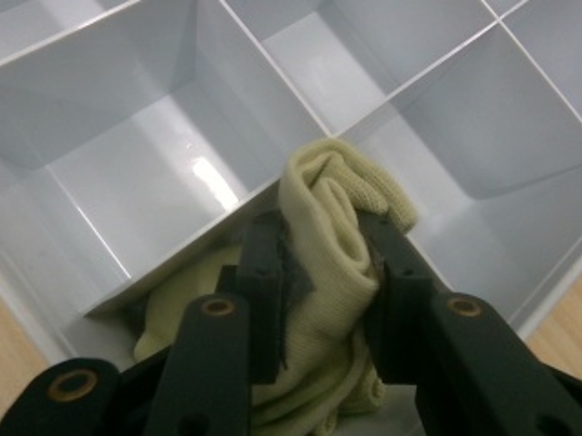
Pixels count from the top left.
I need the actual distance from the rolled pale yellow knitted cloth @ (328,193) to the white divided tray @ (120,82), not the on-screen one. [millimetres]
Roughly 85 mm
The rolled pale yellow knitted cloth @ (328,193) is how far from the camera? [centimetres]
Roughly 9.3 cm
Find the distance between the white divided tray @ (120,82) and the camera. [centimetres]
Roughly 13.0 cm
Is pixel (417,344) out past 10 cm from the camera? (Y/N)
N
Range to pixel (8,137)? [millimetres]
Roughly 117 mm
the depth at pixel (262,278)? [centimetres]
Roughly 7.3 cm
